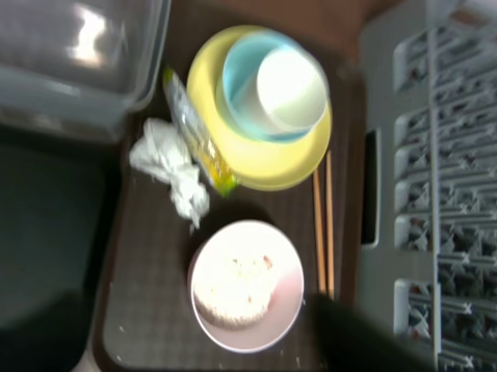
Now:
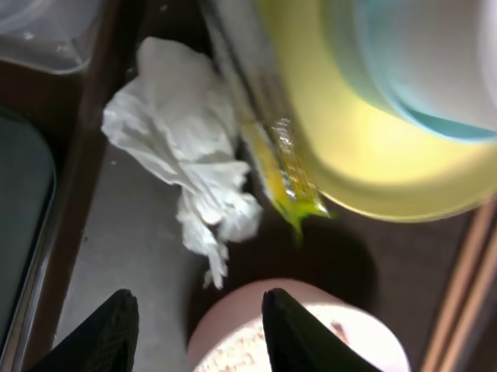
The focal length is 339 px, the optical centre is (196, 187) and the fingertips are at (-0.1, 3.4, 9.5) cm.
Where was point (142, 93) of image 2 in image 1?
[146, 142]
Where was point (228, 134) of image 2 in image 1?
[188, 156]
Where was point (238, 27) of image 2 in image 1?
[186, 110]
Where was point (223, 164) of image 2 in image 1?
[188, 168]
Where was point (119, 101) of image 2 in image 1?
[136, 148]
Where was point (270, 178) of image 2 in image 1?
[210, 170]
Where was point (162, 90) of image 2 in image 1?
[156, 140]
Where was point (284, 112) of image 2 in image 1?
[209, 140]
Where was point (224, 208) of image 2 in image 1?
[192, 190]
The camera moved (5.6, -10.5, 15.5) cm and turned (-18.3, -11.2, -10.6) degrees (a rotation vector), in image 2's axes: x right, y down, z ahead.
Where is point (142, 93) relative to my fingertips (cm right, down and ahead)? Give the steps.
Same point in image 1: (146, 142)
Lens distortion: small
Corrected for the turn = (146, 142) rotated by (18.3, 11.2, 10.6) degrees = (232, 21)
Disparity in x = 232 − 142 = 90 px
Pixels from centre = 232 − 196 = 36 px
Depth = (focal length × move right − pixels from centre × move ahead) ÷ disparity = (339 × 5.6 − 36 × 15.5) ÷ 90 = (1898.4 − 558) ÷ 90 = 1340.4 ÷ 90 = 14.9 cm
Right of the camera = (x − centre x) × depth ÷ focal length = (142 − 196) × 14.9 ÷ 339 = -2.4 cm
Down from the camera = (y − centre y) × depth ÷ focal length = (93 − 187) × 14.9 ÷ 339 = -4.1 cm
Offset = (right, down, depth) − fingertips = (-2.4, -4.1, 14.9) − (-0.1, 3.4, 9.5) = (-2.3, -7.5, 5.4) cm
Between the fingers? no
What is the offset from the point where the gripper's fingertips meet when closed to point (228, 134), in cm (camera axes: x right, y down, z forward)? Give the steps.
Same point in image 1: (188, 156)
Lens distortion: small
Corrected for the turn = (188, 156) rotated by (18.3, 11.2, 10.6) degrees = (275, 44)
Disparity in y = 44 − 134 = -90 px
Pixels from centre = 44 − 187 = -143 px
Depth = (focal length × move down − pixels from centre × move ahead) ÷ disparity = (339 × (-10.5) − (-143) × 15.5) ÷ (-90) = (-3559.5 − (-2216.5)) ÷ (-90) = -1343 ÷ (-90) = 14.9 cm
Right of the camera = (x − centre x) × depth ÷ focal length = (228 − 196) × 14.9 ÷ 339 = 1.4 cm
Down from the camera = (y − centre y) × depth ÷ focal length = (134 − 187) × 14.9 ÷ 339 = -2.3 cm
Offset = (right, down, depth) − fingertips = (1.4, -2.3, 14.9) − (-0.1, 3.4, 9.5) = (1.5, -5.7, 5.4) cm
Between the fingers? no
